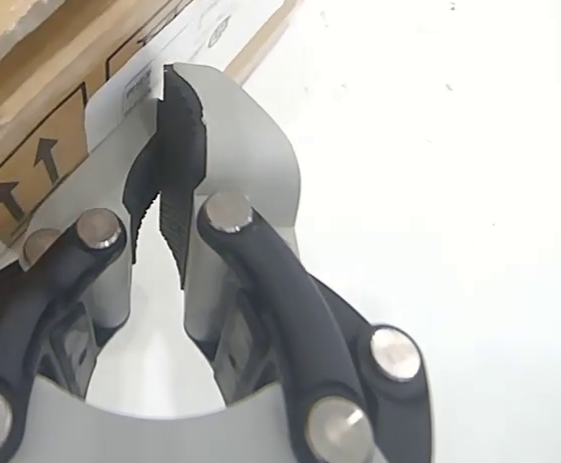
> How far back from the lens is pixel (x=359, y=333) (mm)? Tell me briefly.
The distance between the lens and pixel (x=359, y=333) is 82 mm.
> how far is it pixel (x=380, y=143) to pixel (x=321, y=367)
I need it in mm. Tell me briefly.
A straight line from pixel (x=380, y=143) to pixel (x=321, y=367) would be 216 mm long.
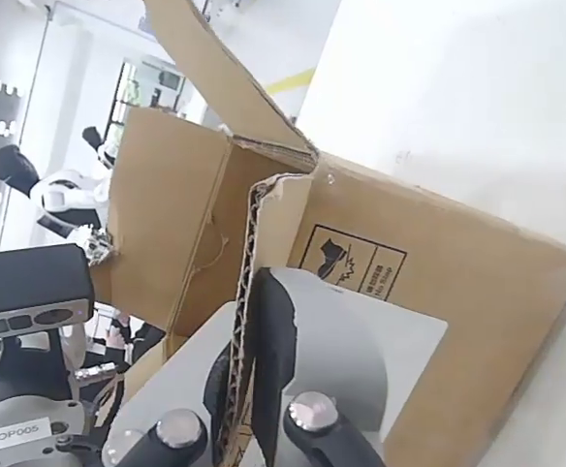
> How far back from the lens is pixel (x=417, y=6) (mm)? Tell me briefly.
The distance between the lens and pixel (x=417, y=6) is 545 mm.
> how far is it pixel (x=474, y=314) to pixel (x=360, y=273)
I need it in mm. Tell me briefly.
A straight line from pixel (x=474, y=314) to pixel (x=360, y=273) would be 69 mm long.
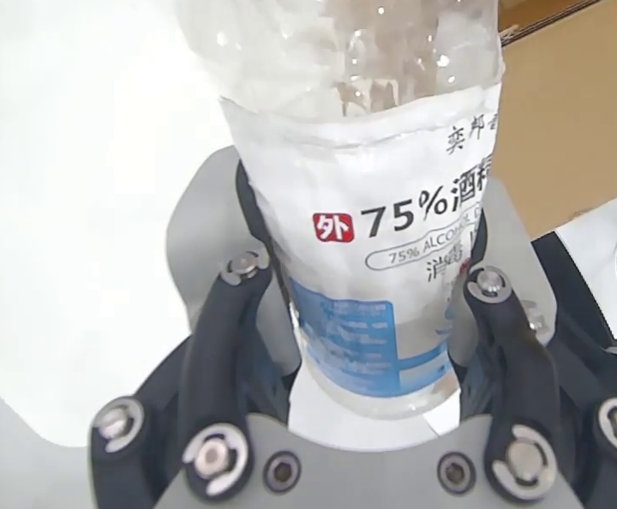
> How far back from the lens is pixel (x=506, y=469) (mm)? Tell me briefly.
The distance between the lens and pixel (x=506, y=469) is 58 mm.
> how far is it pixel (x=467, y=50) to pixel (x=137, y=345)
I need it in mm. Tell me briefly.
A straight line from pixel (x=467, y=50) to pixel (x=137, y=345) would be 483 mm long.
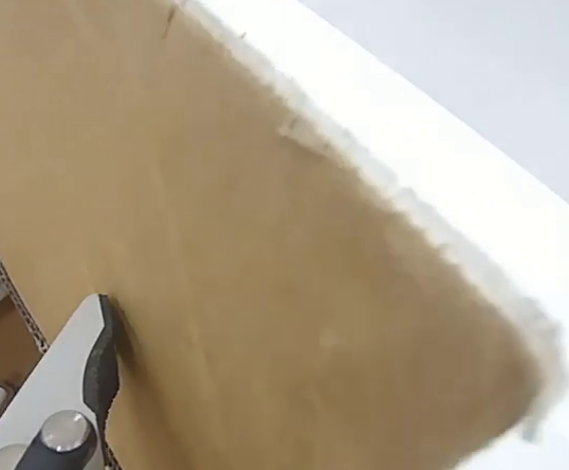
> How far back from the lens is pixel (x=212, y=59) (mm)? Tell me briefly.
The distance between the lens and pixel (x=212, y=59) is 77 mm.
> how far is it pixel (x=0, y=202) to pixel (x=185, y=164)
I need it in mm. Tell me briefly.
A straight line from pixel (x=0, y=202) to pixel (x=185, y=164) would be 114 mm long.
